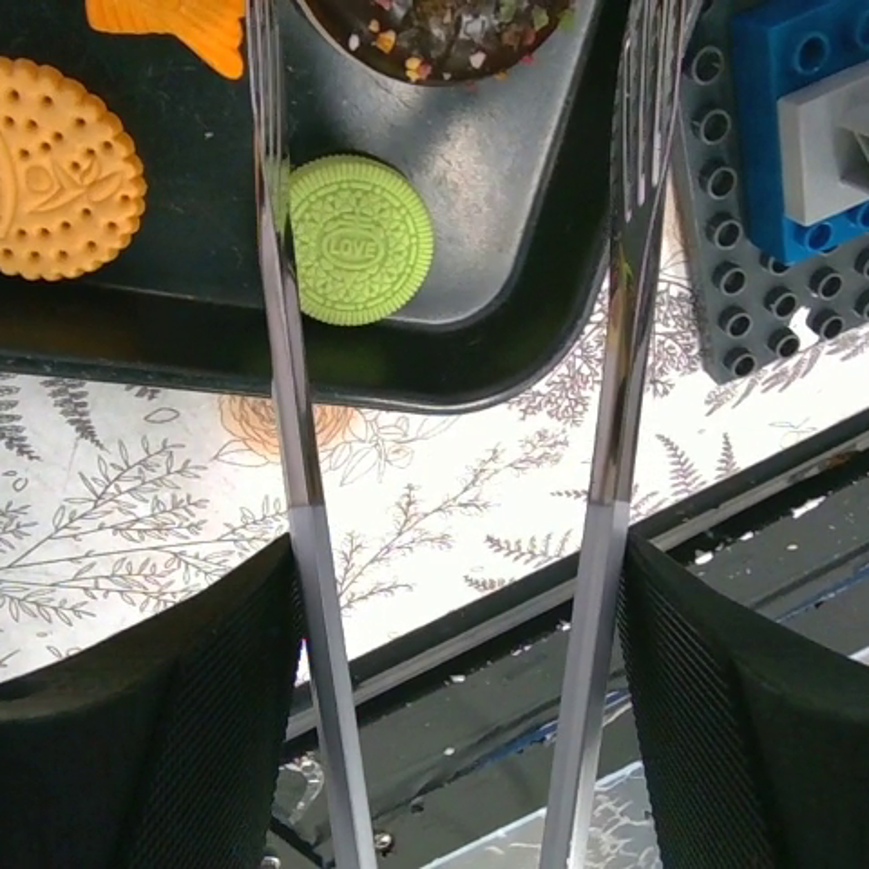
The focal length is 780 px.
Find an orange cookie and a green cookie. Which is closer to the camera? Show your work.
Orange cookie: pixel (24, 169), depth ~ 16.9 cm
Green cookie: pixel (361, 239), depth ~ 20.1 cm
Depths: 16.9 < 20.1
Answer: orange cookie
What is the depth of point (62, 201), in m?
0.17
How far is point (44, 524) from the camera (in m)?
0.23
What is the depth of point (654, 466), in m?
0.29
